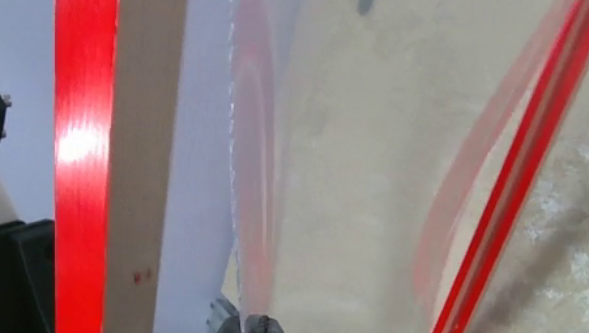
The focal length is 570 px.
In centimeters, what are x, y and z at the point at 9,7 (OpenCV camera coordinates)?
(-36.3, -20.2, 72.3)

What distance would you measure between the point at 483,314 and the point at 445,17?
0.285 m

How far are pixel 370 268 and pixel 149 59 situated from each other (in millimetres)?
497

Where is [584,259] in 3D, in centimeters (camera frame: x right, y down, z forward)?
(19.3, 6.3, 38.4)

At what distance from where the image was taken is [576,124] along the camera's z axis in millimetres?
417

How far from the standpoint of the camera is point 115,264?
119 mm

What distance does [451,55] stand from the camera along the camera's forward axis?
0.550 metres

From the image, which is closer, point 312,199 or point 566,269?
point 566,269

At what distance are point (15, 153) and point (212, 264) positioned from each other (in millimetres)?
338

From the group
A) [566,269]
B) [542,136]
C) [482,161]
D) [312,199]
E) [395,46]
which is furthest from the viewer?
[312,199]

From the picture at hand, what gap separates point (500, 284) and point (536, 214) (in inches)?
2.30

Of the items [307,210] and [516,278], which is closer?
[516,278]

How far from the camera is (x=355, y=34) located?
71.2 cm

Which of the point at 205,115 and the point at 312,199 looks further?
the point at 205,115

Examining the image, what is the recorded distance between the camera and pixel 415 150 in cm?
56.3

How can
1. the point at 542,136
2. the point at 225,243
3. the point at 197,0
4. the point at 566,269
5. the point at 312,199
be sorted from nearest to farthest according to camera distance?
the point at 566,269
the point at 542,136
the point at 312,199
the point at 197,0
the point at 225,243

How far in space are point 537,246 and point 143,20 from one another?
1.252 ft

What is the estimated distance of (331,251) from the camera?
64.9cm

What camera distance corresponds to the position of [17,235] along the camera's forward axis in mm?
212

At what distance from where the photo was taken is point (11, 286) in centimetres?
20.2

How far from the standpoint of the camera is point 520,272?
16.73 inches

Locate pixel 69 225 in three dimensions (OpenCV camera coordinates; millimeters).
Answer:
(-51, 13, 124)

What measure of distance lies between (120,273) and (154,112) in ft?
0.119
